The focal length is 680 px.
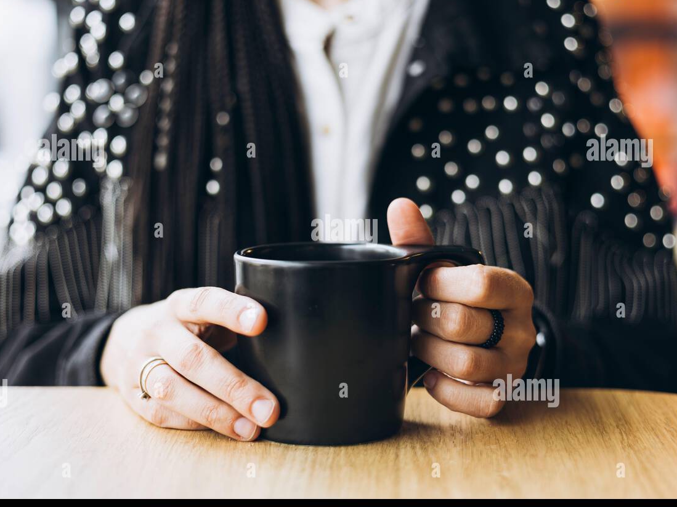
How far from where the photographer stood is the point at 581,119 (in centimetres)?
110

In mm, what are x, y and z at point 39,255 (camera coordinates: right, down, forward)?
(-455, 3, 1041)

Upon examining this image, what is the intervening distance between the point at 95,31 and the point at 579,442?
990 mm

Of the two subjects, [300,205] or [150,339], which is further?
[300,205]

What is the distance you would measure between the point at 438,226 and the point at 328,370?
65 centimetres

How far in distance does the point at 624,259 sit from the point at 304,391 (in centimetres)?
77

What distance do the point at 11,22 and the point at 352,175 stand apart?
1.20m

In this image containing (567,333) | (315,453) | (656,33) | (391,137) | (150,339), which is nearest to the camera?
(315,453)

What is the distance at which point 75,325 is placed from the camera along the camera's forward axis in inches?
34.9

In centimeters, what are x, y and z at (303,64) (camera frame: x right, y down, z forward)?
(-5, -29, 106)

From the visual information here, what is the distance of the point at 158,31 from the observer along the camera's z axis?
41.2 inches

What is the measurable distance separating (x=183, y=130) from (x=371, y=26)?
0.33 meters

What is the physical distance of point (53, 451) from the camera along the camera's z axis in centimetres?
47

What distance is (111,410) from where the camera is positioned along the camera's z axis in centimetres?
58

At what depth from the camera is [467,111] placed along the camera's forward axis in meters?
1.06

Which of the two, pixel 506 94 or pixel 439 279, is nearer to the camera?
pixel 439 279

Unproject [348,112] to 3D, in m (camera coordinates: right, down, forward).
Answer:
(0.02, -0.22, 1.06)

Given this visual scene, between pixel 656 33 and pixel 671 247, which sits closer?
pixel 671 247

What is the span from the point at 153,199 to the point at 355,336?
2.14 ft

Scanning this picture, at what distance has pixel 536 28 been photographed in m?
1.06

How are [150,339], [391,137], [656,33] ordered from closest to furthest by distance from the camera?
[150,339] < [391,137] < [656,33]

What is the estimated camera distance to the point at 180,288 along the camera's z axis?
1.01 metres

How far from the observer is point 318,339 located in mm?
443
